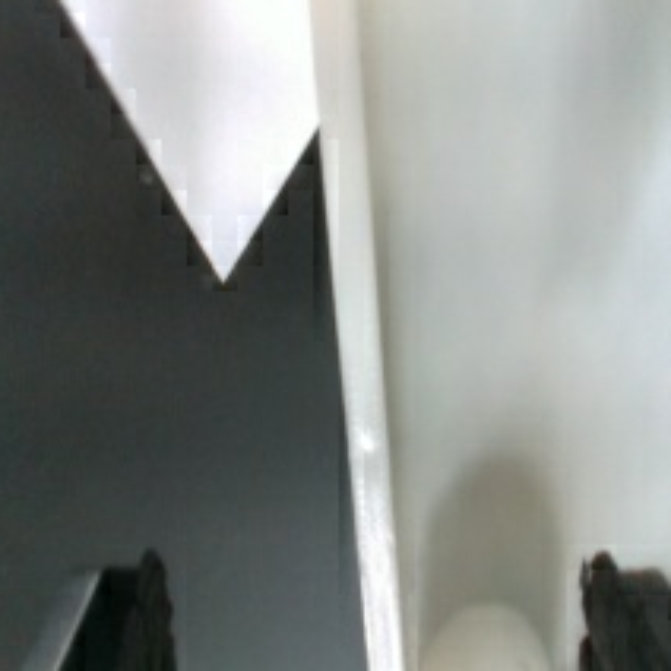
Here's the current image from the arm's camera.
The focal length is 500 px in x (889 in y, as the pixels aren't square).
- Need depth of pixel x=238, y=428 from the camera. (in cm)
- 12.0cm from the camera.
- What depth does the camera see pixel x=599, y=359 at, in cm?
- About 11.2cm from the camera.
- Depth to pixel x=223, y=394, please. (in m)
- About 0.118m from the camera.
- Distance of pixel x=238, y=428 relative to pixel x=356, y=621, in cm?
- roughly 4.3cm
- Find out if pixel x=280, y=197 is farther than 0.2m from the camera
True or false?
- False
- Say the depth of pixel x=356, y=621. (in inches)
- That's 5.2in.
